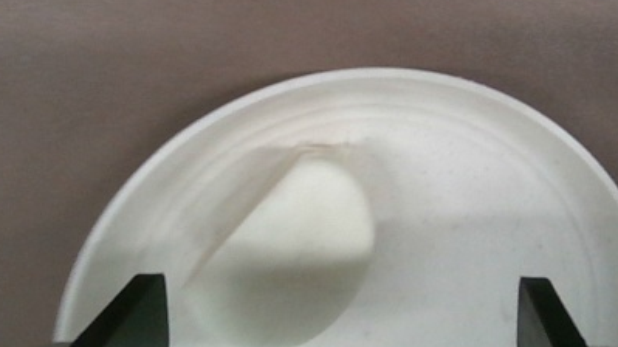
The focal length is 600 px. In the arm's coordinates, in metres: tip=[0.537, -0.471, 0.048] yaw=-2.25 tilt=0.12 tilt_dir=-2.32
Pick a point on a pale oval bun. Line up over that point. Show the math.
Pale oval bun: at (301, 239)
Where the gripper would land: (337, 270)
Error right in the picture ≈ -0.011 m
Error up in the picture ≈ 0.013 m
Picture right, in the arm's axes = (cos(yaw), sin(yaw)) = (cos(-2.25), sin(-2.25)) = (-0.628, -0.778)
Picture up, in the arm's axes = (-sin(yaw), cos(yaw)) = (0.778, -0.628)
Move = error right × picture right + error up × picture up = -0.011 × (-0.628, -0.778) + 0.013 × (0.778, -0.628) = (0.017, 0.000) m
New position = tip + move = (0.537, -0.471) + (0.017, 0.000) = (0.554, -0.471) m
Length of the move = √(0.017² + 0.000²) = 0.017 m
Lined up already (within 0.02 m)? 0.017 < 0.02, so yes
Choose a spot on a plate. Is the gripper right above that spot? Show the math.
Plate: at (584, 200)
Where the gripper would land: (337, 270)
Error right in the picture ≈ 0.082 m
Error up in the picture ≈ 0.020 m
Picture right, in the arm's axes = (cos(yaw), sin(yaw)) = (cos(-2.25), sin(-2.25)) = (-0.628, -0.778)
Picture up, in the arm's axes = (-sin(yaw), cos(yaw)) = (0.778, -0.628)
Move = error right × picture right + error up × picture up = 0.082 × (-0.628, -0.778) + 0.020 × (0.778, -0.628) = (-0.036, -0.076) m
New position = tip + move = (0.537, -0.471) + (-0.036, -0.076) = (0.501, -0.547) m
Length of the move = √((-0.036)² + (-0.076)²) = 0.084 m
Lined up (within 0.02 m)? 0.084 ≥ 0.02, so no
